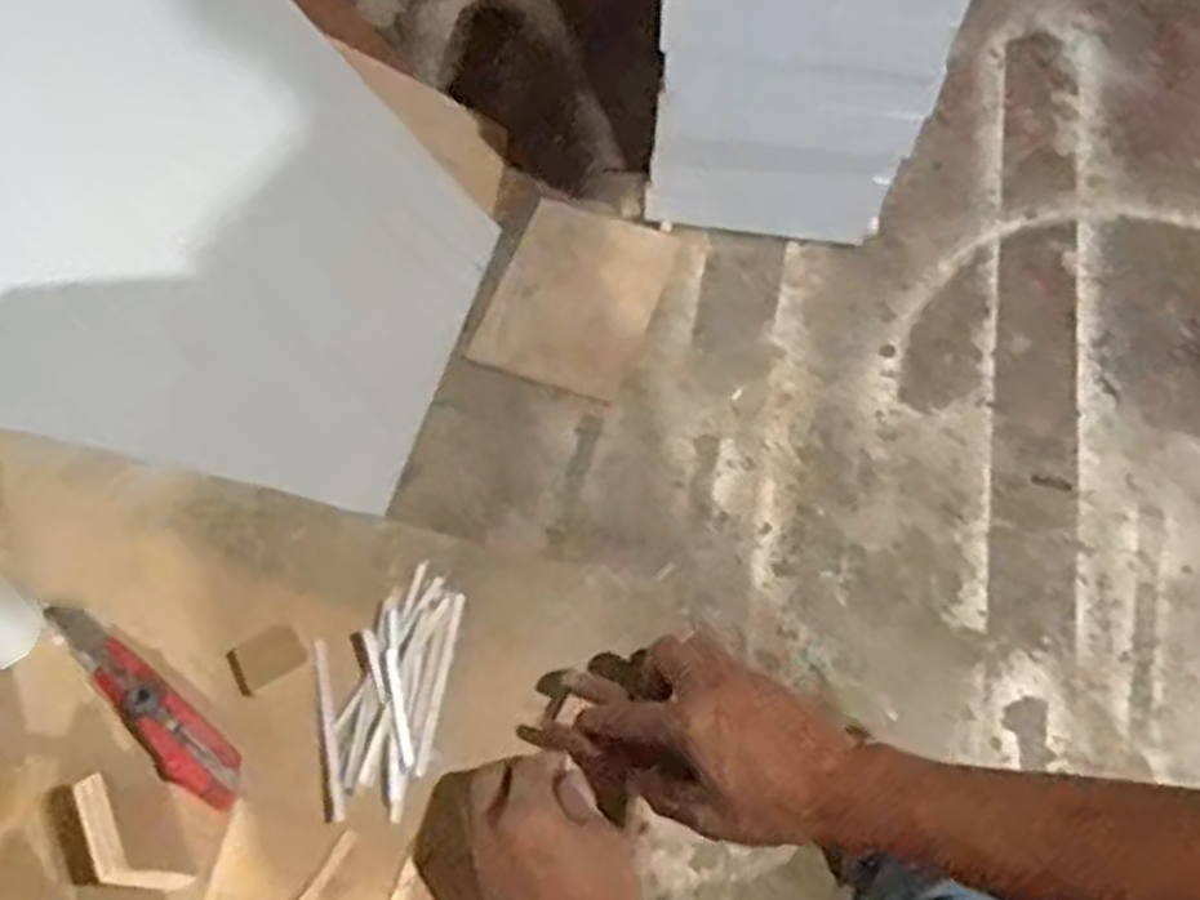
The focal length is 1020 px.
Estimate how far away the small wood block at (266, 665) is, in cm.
59.4
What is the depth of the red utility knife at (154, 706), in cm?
58.5
